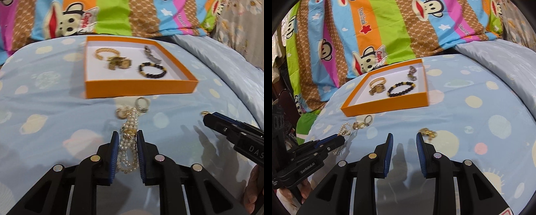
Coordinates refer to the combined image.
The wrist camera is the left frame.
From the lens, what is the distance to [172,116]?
0.18 meters

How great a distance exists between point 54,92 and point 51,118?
0.05m

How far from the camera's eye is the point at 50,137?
12.2 cm

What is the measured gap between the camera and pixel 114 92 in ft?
0.58

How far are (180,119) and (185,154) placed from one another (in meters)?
0.06

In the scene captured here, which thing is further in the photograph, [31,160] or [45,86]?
[45,86]

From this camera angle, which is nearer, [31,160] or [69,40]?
[31,160]

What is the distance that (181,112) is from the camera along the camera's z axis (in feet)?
0.64

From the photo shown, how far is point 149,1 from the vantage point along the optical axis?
43.2 cm

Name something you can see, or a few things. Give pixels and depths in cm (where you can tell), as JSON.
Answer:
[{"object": "pearl bracelet", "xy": [128, 145]}, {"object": "orange tray", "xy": [139, 90], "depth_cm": 18.8}]

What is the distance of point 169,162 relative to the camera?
71mm

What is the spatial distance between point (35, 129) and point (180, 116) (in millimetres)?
210

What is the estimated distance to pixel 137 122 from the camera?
0.450ft

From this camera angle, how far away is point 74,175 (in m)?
0.06

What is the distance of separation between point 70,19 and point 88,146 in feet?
1.44

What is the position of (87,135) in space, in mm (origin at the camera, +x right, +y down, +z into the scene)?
(-52, 33, 138)

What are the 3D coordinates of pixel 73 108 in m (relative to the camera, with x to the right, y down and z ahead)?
(-0.080, 0.001, 0.158)

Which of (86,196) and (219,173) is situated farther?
(219,173)
